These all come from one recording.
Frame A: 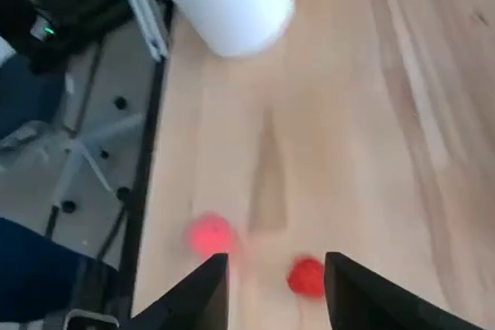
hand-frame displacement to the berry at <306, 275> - 0.022 m to the right, 0.055 m down, 0.085 m forward
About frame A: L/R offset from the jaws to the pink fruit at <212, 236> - 0.035 m to the left
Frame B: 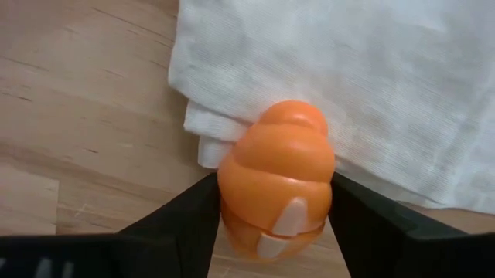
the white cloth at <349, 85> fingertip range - 0.049 m
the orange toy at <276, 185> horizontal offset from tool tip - 0.003 m to the left
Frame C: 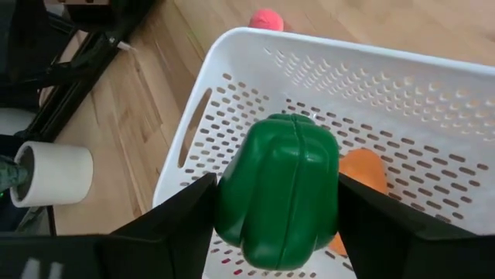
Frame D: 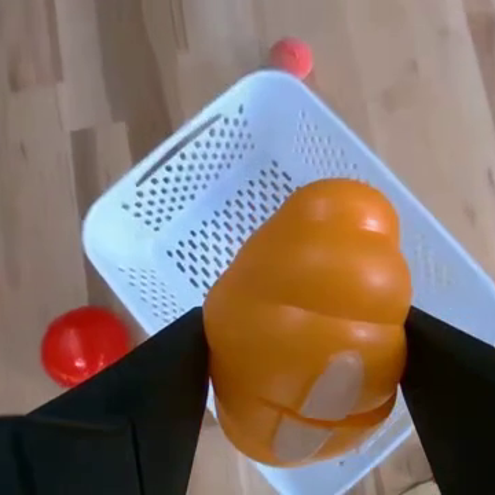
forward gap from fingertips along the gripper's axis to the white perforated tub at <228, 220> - 0.208 m
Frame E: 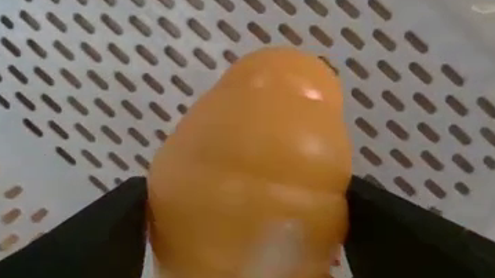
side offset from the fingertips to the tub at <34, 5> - 0.065 m to the left
